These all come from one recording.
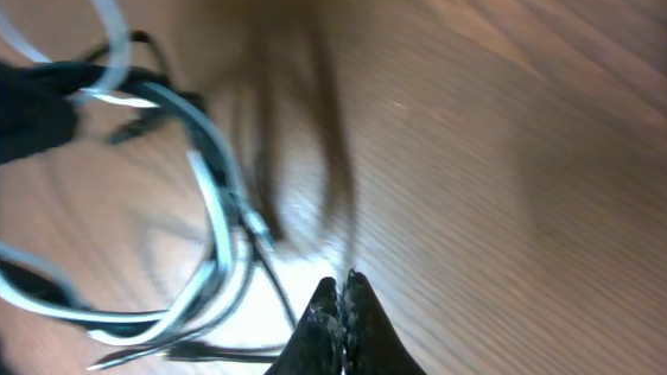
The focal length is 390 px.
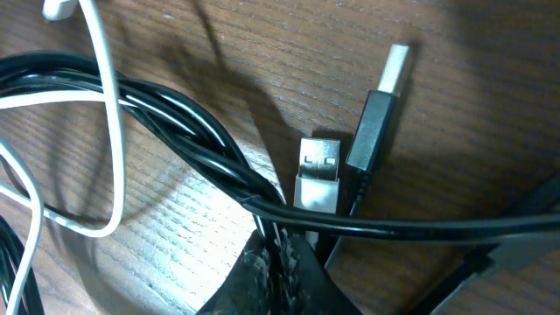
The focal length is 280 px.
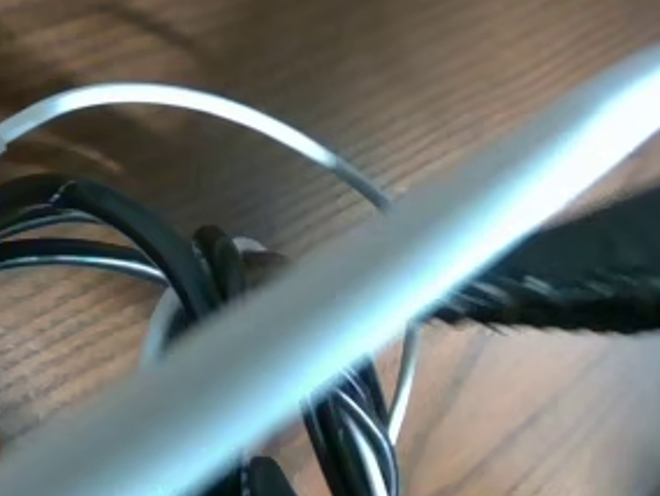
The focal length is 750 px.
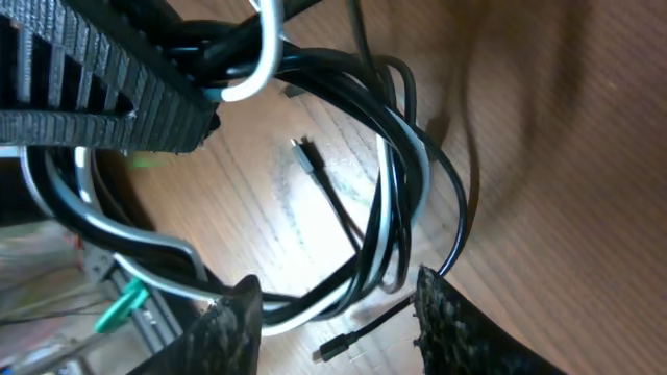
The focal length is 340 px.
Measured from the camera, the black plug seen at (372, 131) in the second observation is 8.3 cm away.
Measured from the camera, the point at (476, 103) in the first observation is 21.1 cm away.
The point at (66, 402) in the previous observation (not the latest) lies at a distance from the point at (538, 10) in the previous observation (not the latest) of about 19.6 cm.
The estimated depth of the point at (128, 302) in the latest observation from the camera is 30.5 cm.
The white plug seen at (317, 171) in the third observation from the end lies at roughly 8.8 cm from the camera.
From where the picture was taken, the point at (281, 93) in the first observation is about 24.2 cm away.
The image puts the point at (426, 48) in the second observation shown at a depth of 8.2 cm.
